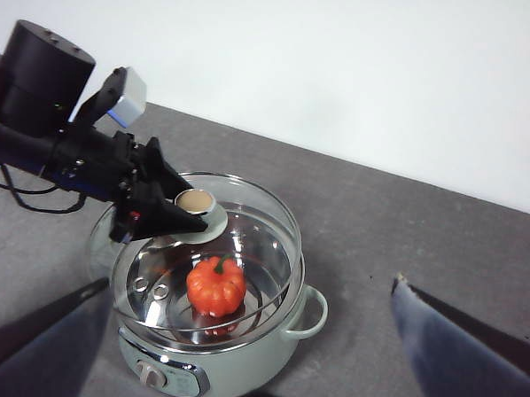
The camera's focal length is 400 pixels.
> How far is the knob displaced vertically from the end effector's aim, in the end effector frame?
10.0 inches down
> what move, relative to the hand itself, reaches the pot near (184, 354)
2.7 inches to the left; 8.4 inches down; 8.5 inches forward
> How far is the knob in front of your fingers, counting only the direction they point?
about 8.9 inches
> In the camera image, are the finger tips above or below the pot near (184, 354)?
above
